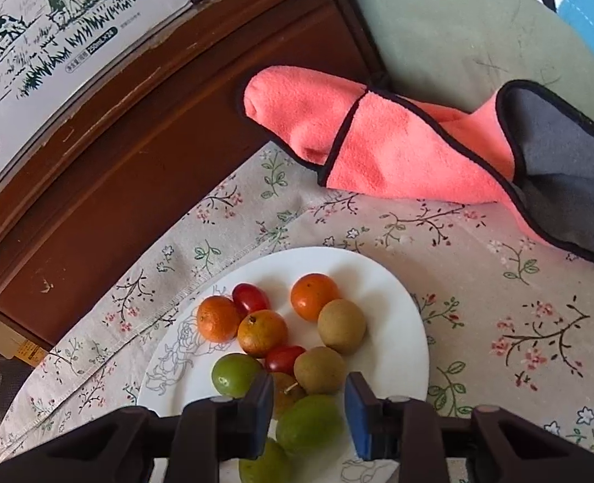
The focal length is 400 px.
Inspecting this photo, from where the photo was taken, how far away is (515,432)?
0.071m

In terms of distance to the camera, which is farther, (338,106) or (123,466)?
(338,106)

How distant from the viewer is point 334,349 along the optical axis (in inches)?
8.62

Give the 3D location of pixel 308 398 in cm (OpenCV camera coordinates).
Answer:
(0.6, 7.7, 19.0)

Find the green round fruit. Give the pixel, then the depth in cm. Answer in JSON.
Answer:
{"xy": [310, 424], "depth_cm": 18.0}

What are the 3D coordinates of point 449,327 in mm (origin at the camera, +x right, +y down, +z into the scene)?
(85, 47, 214)

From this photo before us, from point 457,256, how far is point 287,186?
0.531ft

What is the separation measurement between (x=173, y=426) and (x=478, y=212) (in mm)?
240

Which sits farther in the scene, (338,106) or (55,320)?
(55,320)

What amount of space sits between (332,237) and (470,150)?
12.1 cm

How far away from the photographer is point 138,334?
34.6cm

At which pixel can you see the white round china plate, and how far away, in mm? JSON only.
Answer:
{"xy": [398, 311], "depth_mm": 222}

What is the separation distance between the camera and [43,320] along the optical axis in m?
0.350

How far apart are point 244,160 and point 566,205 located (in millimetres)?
265

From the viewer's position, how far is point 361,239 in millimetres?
291

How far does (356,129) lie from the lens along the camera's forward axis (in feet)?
1.012

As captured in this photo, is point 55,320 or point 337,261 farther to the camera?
point 55,320

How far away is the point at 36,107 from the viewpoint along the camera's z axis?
297 millimetres

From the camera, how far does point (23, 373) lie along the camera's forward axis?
514 millimetres
